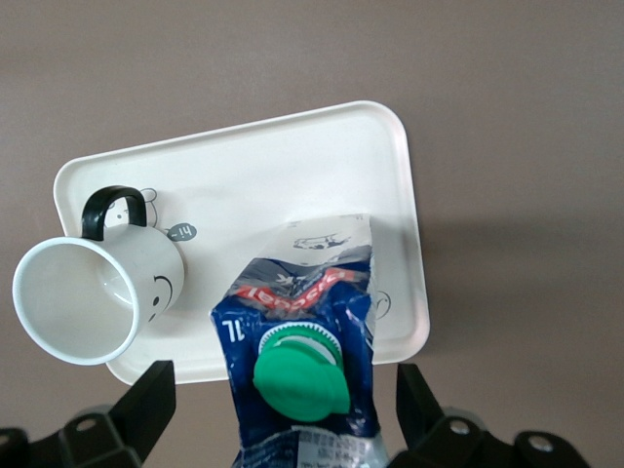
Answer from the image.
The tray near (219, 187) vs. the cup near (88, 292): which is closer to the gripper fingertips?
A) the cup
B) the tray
B
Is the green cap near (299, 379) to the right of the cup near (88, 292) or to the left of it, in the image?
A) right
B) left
A
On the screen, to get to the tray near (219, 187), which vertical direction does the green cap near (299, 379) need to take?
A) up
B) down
A
